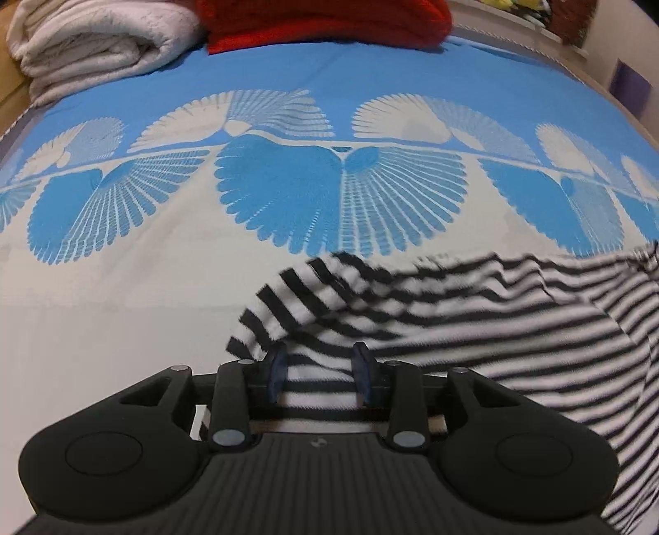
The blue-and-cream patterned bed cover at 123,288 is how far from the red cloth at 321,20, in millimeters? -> About 657 mm.
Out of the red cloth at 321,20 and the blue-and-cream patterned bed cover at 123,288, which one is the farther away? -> The red cloth.
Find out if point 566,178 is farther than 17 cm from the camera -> Yes.
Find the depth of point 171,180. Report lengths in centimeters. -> About 28.9 cm.
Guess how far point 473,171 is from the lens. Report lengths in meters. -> About 0.310 m.
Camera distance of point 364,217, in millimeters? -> About 263 mm.
